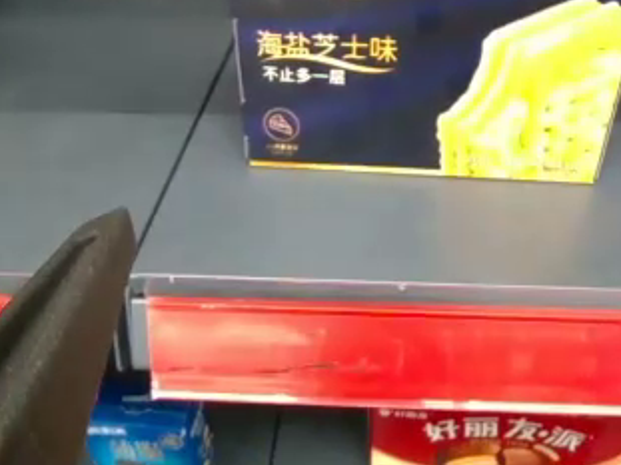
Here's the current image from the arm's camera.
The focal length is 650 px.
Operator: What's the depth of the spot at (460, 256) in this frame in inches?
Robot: Maybe 10.2 inches.
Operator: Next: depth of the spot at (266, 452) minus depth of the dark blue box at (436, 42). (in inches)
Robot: Roughly 15.0 inches farther from the camera.
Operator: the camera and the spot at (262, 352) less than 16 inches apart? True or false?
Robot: True.
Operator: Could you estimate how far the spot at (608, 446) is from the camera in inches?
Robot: 22.3 inches, roughly.
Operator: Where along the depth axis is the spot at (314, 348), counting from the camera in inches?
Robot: 9.8 inches from the camera.
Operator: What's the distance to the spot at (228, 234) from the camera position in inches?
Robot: Close to 10.9 inches.
